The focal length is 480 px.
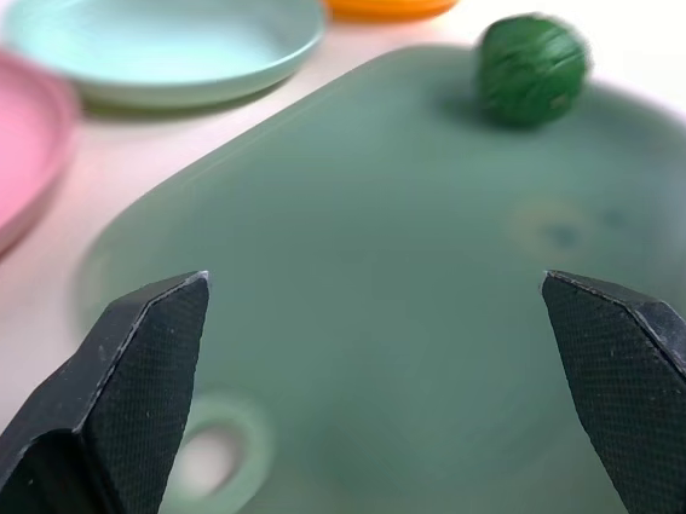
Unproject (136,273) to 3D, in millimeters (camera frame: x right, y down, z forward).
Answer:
(-78, 6, 178)

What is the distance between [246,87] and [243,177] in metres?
0.07

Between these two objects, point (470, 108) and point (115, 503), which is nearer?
point (115, 503)

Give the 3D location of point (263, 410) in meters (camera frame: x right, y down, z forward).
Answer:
(-0.024, 0.046, 0.144)

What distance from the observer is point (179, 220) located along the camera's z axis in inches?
7.82

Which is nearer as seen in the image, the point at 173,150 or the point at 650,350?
the point at 650,350

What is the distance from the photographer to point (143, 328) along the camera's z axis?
71mm

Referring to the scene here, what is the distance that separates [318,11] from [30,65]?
18.0cm

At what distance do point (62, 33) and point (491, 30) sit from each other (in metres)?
0.27

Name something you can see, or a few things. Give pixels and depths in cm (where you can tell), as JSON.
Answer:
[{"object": "green board", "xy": [345, 269]}, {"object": "bumpy green vegetable", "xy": [532, 68], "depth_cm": 23.3}]

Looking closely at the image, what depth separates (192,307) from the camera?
92 mm

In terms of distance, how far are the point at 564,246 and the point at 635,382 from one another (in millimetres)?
143

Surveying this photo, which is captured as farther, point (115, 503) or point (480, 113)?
point (480, 113)

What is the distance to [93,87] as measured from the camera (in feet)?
0.78

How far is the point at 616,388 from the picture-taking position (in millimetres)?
76

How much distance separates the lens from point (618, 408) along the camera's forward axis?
75 mm

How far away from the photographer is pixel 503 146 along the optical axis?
0.25m

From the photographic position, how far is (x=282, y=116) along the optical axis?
0.857ft
